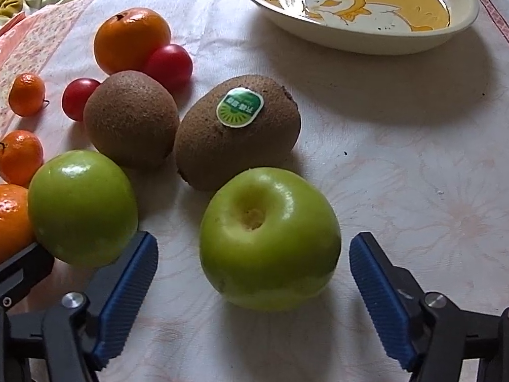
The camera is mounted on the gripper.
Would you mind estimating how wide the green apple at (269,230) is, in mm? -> Roughly 47 mm
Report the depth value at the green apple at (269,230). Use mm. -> Roughly 93 mm
